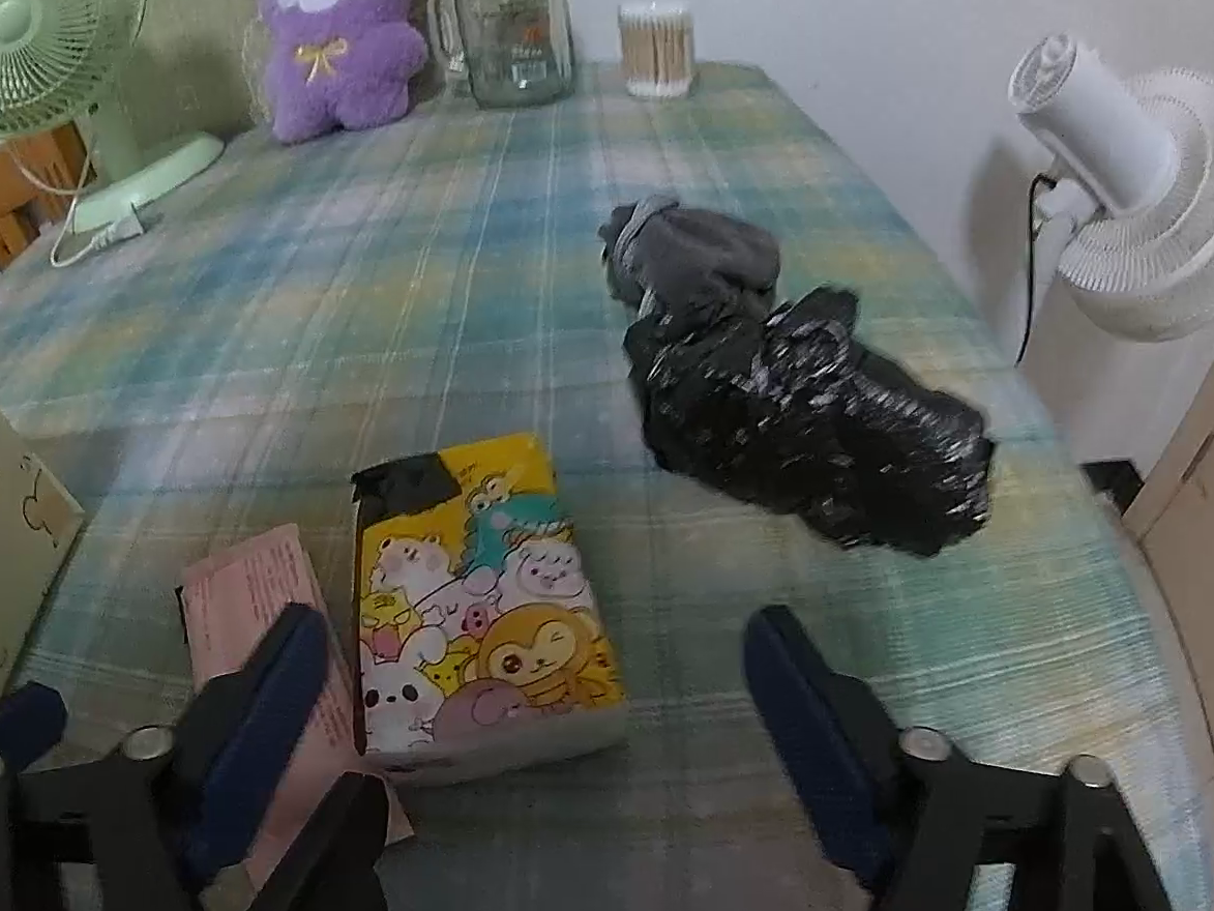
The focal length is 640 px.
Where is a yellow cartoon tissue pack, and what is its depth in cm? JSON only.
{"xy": [484, 613], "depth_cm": 12.3}
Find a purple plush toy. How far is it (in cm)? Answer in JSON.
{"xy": [339, 18], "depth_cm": 39.6}
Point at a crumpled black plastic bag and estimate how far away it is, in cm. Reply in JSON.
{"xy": [816, 437], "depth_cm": 14.0}
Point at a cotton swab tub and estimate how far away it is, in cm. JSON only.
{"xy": [657, 49], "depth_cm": 39.1}
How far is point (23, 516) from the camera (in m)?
0.157
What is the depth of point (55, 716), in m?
0.120
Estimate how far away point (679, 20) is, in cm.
37.4
